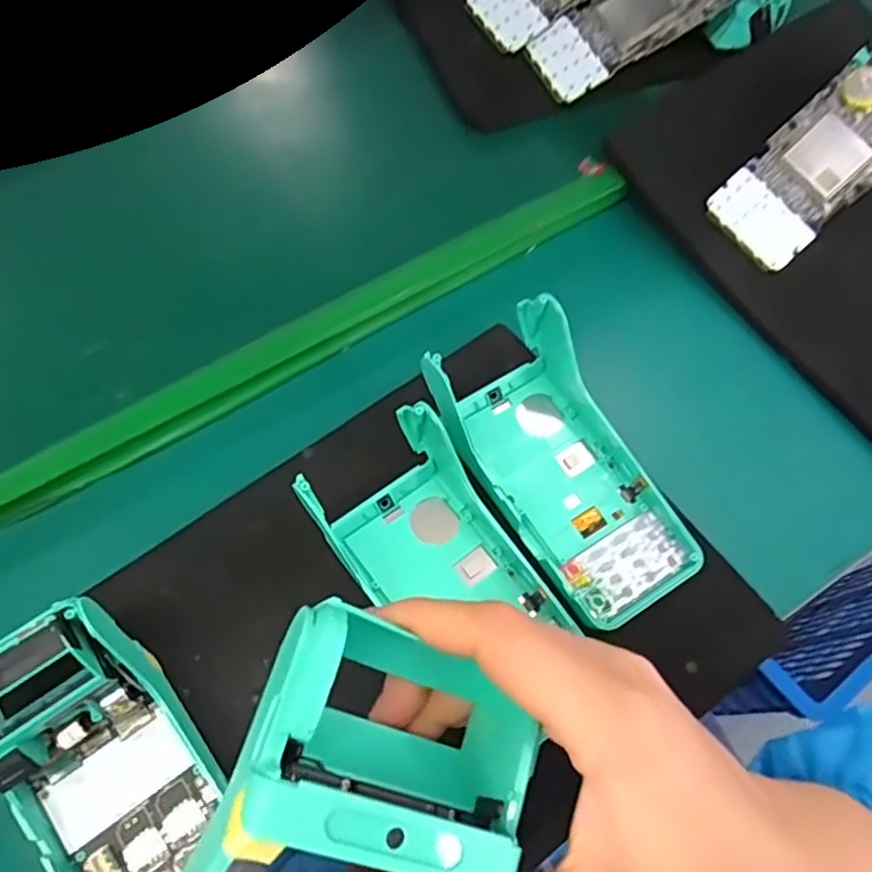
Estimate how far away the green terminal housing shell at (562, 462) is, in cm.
34.2
